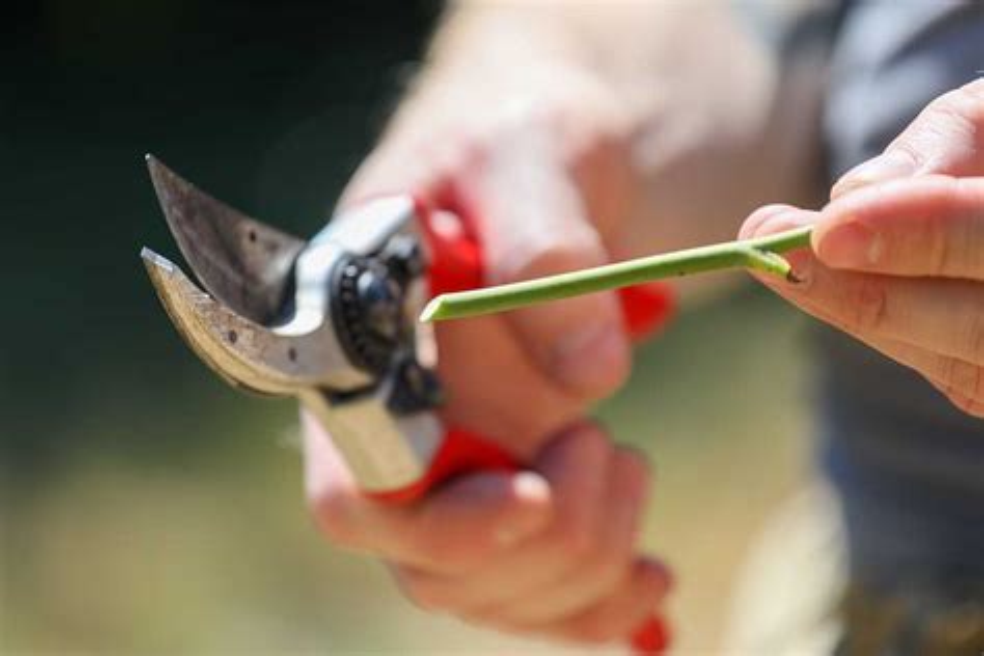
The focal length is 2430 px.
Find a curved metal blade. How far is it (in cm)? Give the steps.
Position in the image: (239, 339)
Edges: (142, 256), (322, 385)
Apparent span = sqrt((322 - 142)^2 + (385 - 256)^2) = 221 px
Physical span ≈ 5.0 cm
Depth = focal length * physical span / apparent span = 2430 * 5.0 / 221 = 55.0 cm
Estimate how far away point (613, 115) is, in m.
0.742
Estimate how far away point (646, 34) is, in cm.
79.8
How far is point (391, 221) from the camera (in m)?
0.626
